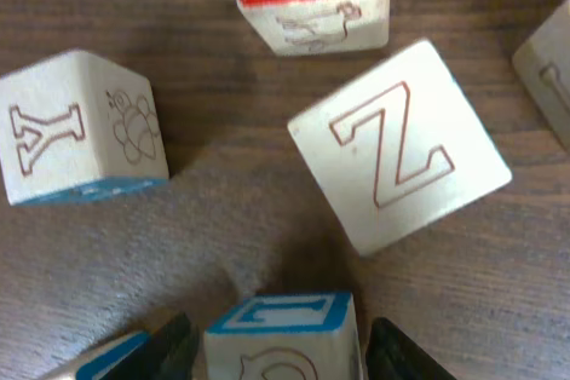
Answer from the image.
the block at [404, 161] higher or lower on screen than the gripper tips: higher
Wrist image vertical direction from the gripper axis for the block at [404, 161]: up
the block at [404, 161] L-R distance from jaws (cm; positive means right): +2.3
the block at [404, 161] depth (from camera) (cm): 7.1
